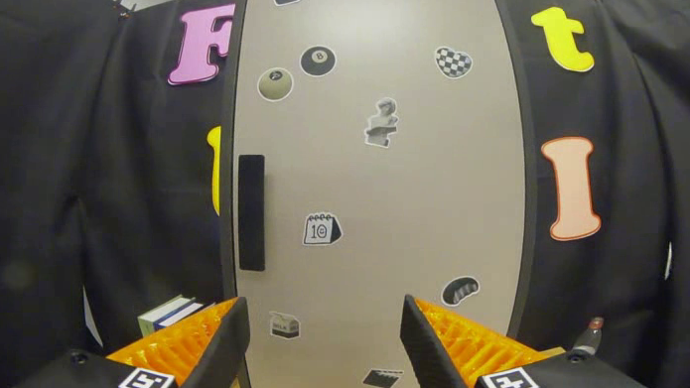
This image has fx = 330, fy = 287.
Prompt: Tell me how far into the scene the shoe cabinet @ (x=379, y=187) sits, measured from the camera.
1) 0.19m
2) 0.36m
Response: 2

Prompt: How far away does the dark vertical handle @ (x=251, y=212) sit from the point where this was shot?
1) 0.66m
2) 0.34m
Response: 2

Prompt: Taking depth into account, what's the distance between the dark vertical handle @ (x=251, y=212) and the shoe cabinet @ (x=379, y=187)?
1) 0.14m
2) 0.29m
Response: 1

